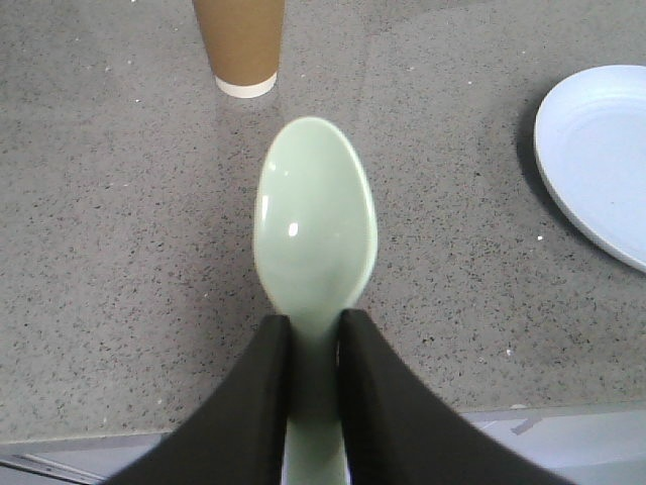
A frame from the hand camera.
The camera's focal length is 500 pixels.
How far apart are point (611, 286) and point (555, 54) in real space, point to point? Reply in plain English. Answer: Just about 260 mm.
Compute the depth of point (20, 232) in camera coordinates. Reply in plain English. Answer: Its depth is about 383 mm.
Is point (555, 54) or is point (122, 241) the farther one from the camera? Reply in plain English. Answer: Point (555, 54), I'd say.
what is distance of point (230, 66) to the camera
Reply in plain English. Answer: Approximately 430 mm.
